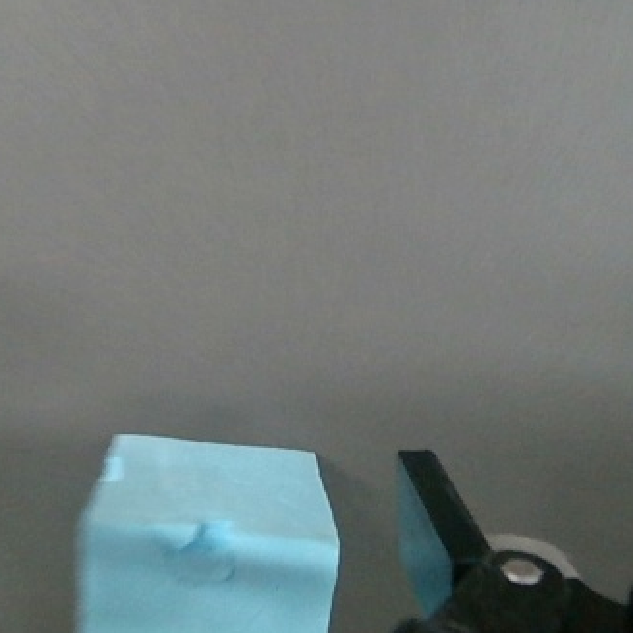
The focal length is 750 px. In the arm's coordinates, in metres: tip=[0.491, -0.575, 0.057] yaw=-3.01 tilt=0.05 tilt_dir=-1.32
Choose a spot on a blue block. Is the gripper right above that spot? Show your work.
Blue block: pixel (205, 560)
Spot straight below the gripper: (197, 406)
Error right in the image ≈ 0.004 m
Error up in the image ≈ -0.024 m
Image right, in the arm's axes = (cos(yaw), sin(yaw)) = (cos(-3.01), sin(-3.01)) = (-0.991, -0.131)
Image up, in the arm's axes = (-sin(yaw), cos(yaw)) = (0.131, -0.991)
Move = error right * image right + error up * image up = 0.004 * (-0.991, -0.131) + (-0.024) * (0.131, -0.991) = (-0.007, 0.023) m
Goal = tip + move = (0.491, -0.575) + (-0.007, 0.023) = (0.484, -0.552) m
Distance to move = sqrt((-0.007)^2 + 0.023^2) = 0.024 m
Lined up (within 0.02 m)? 0.024 >= 0.02, so no
